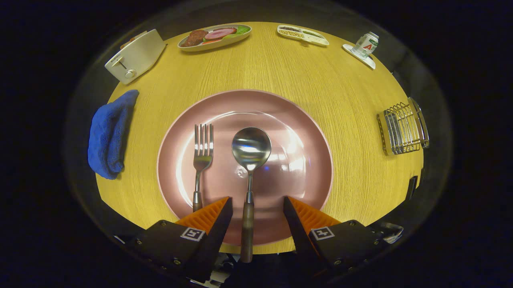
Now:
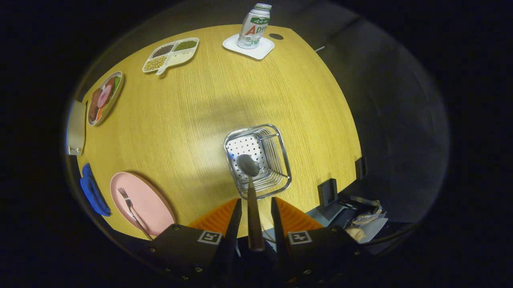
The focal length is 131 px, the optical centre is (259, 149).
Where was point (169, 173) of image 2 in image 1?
[329, 123]
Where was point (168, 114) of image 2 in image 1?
[325, 71]
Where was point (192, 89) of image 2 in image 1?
[340, 65]
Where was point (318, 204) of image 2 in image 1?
[403, 198]
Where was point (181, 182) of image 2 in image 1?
[342, 138]
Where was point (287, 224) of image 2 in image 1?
on the gripper
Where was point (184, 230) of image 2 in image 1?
on the gripper
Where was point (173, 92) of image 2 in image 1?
[323, 59]
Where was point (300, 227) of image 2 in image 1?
on the gripper
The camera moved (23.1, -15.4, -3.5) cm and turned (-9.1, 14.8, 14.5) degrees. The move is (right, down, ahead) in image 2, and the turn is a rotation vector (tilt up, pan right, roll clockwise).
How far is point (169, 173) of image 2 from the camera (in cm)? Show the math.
Match in image 1: (329, 123)
Lens distortion: too large to triangulate
Depth by eye ~ 22.4 cm
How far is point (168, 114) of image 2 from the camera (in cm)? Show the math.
Match in image 1: (325, 71)
Lens distortion: too large to triangulate
Depth by eye ~ 22.8 cm
